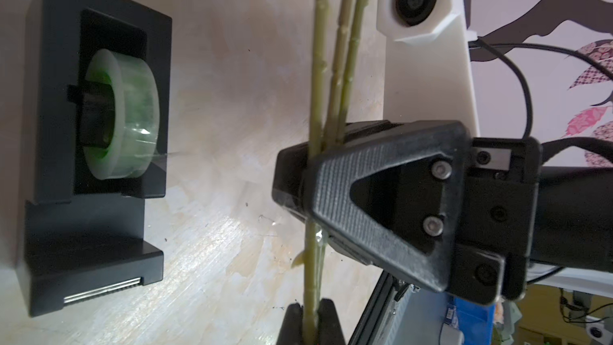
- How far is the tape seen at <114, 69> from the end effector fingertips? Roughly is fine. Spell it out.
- Four inches.
